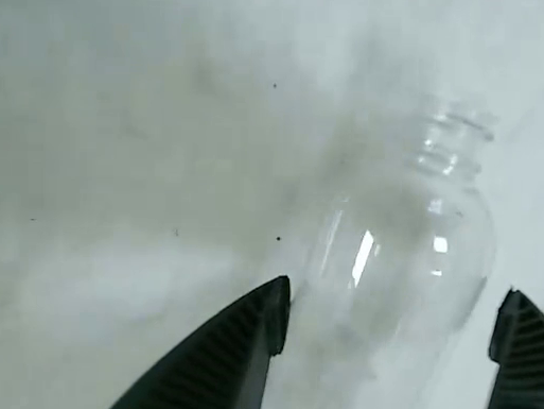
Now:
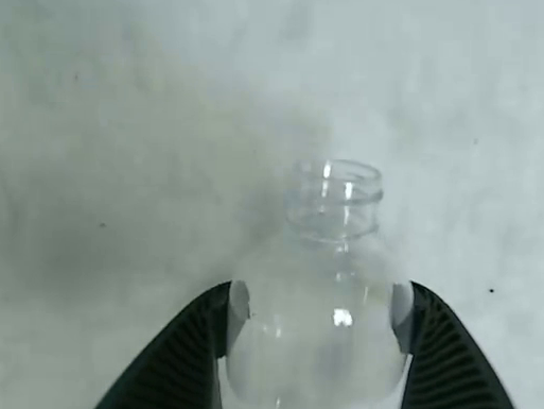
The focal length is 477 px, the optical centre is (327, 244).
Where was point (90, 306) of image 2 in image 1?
out of view
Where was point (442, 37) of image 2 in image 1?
out of view
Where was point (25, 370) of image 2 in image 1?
out of view
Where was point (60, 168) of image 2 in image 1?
out of view
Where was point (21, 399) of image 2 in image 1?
out of view
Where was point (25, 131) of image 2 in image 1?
out of view
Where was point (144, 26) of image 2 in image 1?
out of view
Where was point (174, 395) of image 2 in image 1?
on the gripper
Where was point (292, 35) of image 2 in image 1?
out of view
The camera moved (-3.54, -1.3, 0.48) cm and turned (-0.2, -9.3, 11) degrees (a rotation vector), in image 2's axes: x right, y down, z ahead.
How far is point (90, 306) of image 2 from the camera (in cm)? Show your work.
In image 1: out of view, so can't triangulate
Depth by eye ~ 13.7 cm
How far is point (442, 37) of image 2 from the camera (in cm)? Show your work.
In image 1: out of view, so can't triangulate
Depth by eye ~ 11.3 cm
